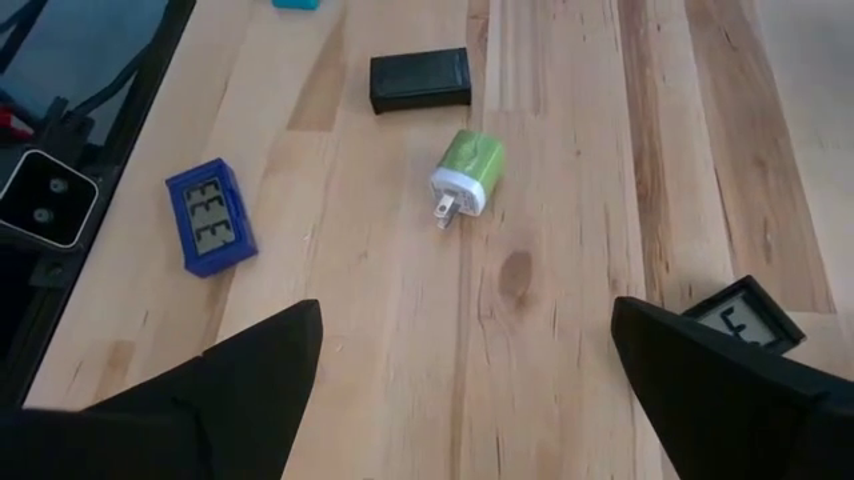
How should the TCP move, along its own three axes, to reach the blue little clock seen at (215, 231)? Left: 0.133 m; down: 0.024 m; forward: 0.130 m
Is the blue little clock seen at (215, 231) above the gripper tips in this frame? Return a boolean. True
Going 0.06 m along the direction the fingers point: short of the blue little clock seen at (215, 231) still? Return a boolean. True
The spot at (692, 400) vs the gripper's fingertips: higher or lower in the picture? Lower
